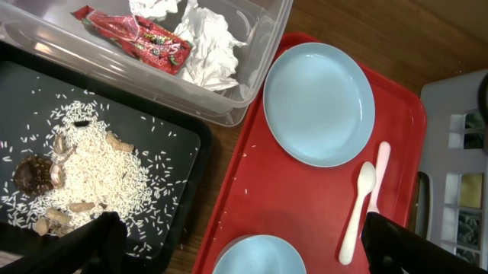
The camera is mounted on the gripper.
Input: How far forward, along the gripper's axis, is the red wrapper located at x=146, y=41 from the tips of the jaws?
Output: 0.251 m
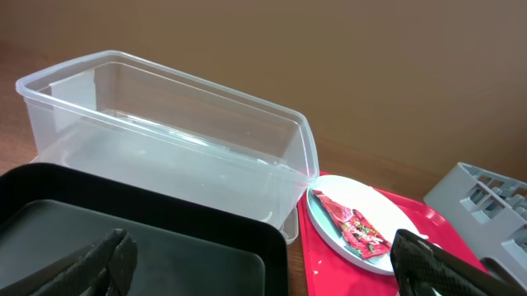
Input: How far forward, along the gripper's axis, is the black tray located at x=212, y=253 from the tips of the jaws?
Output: 0.133 m
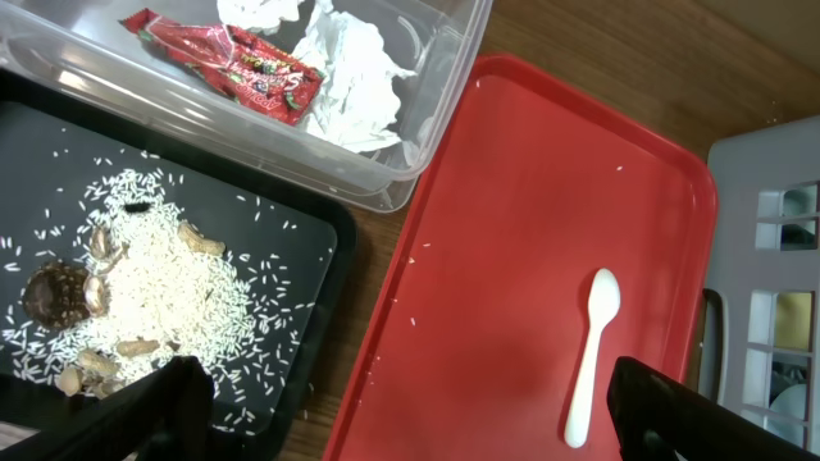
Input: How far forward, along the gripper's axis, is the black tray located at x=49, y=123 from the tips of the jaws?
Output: 0.212 m
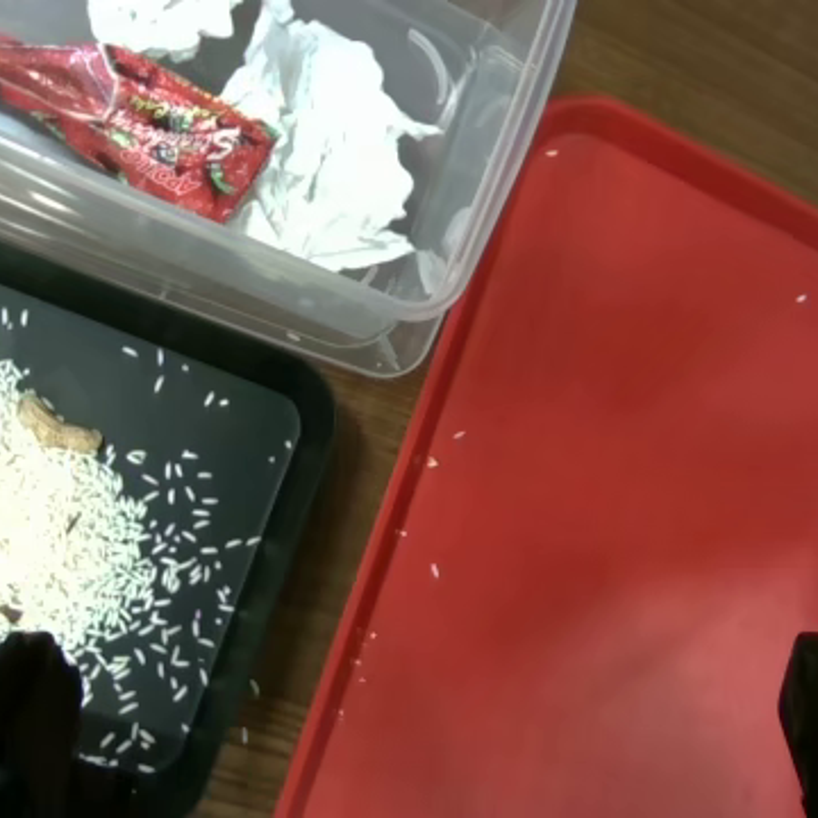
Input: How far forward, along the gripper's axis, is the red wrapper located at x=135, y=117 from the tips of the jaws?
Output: 0.252 m
